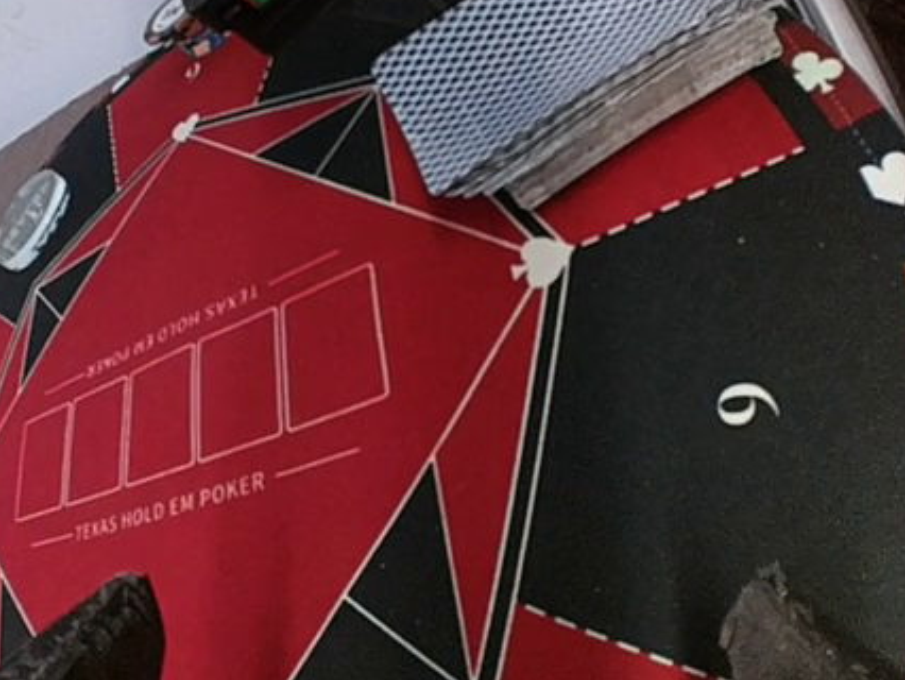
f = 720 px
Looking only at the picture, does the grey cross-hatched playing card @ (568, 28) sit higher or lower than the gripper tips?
higher
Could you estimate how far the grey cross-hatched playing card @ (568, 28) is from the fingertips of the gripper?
15.6 cm
